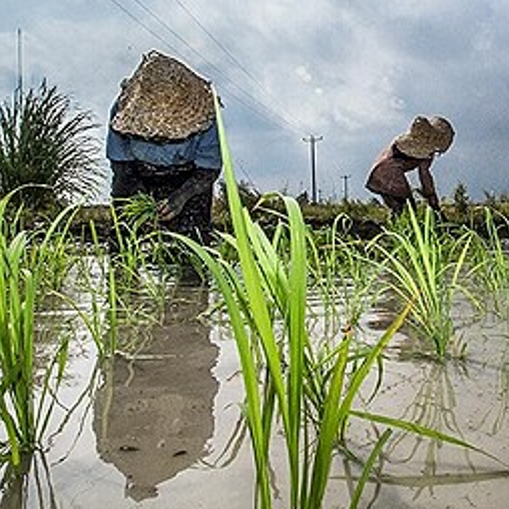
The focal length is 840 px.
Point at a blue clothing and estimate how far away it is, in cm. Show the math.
Location: (167, 151)
Opposite edges: (107, 145), (221, 153)
Size in pixels = sqrt((221 - 107)^2 + (153 - 145)^2) = 114 px
Physical size: about 46.0 cm
Distance = focal length * physical size / size in pixels = 840 * 46.0 / 114 = 338.9 cm
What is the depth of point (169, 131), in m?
3.27
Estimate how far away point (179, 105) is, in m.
3.30
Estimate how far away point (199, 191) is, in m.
3.44
